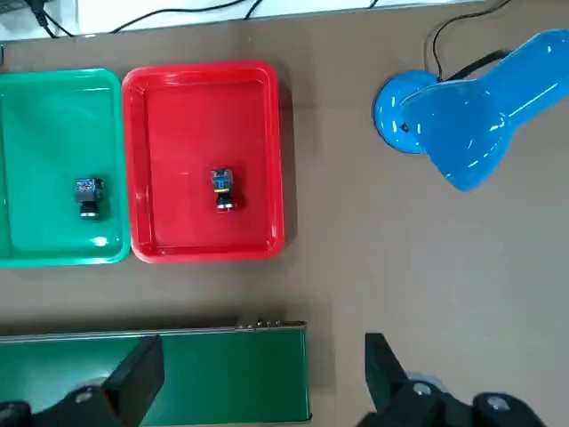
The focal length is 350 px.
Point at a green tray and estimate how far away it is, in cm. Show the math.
Position in the image: (62, 119)
Edges: (55, 71), (65, 264)
Size in pixels = √((65 - 55)² + (264 - 71)²) = 193 px
Actual size ≈ 33.1 cm
Distance = focal length · actual size / size in pixels = 350 · 33.1 / 193 = 60.0 cm
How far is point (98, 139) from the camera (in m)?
0.610
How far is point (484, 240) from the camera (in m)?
0.599
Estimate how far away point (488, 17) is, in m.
0.585
